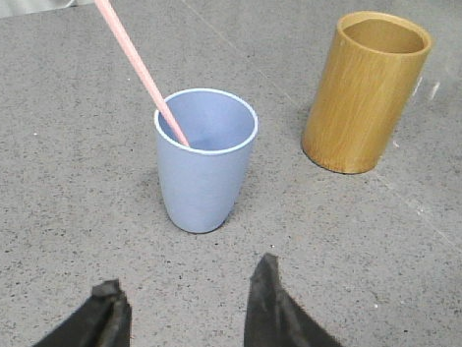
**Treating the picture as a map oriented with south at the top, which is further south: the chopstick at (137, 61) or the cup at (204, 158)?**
The chopstick.

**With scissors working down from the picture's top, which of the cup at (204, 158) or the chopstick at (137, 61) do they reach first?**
The chopstick.

